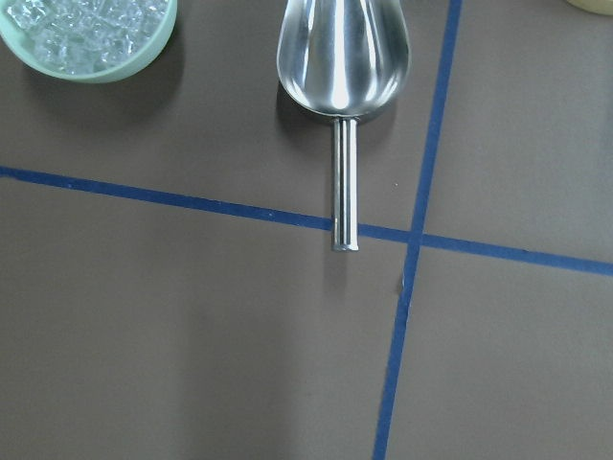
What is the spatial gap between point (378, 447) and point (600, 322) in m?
0.203

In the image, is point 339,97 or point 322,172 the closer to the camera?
point 339,97

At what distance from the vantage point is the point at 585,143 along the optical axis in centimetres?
35.6

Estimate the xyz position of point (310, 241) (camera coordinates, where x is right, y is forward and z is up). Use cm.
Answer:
(0.3, 36.1, -1.0)

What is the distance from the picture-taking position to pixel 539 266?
355mm

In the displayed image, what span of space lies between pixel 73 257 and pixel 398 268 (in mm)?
268

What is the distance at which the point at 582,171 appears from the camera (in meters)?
0.355

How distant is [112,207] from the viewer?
1.204ft

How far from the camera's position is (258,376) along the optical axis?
1.182 ft

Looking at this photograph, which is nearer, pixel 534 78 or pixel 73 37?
pixel 73 37

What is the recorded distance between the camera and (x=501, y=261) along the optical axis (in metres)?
0.356

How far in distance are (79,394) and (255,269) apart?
0.584 ft

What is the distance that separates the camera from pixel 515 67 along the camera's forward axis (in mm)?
358

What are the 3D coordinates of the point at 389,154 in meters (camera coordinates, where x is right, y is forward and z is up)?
(0.066, 0.360, 0.060)

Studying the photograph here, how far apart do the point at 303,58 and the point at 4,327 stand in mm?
328

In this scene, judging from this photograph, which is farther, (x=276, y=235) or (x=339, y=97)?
(x=276, y=235)

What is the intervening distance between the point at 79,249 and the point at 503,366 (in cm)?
35.8

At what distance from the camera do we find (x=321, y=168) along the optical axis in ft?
1.187

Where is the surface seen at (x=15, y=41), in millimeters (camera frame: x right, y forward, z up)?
(-214, 323, 137)

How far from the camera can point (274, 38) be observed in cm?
36.5

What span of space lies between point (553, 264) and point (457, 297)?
3.18 inches
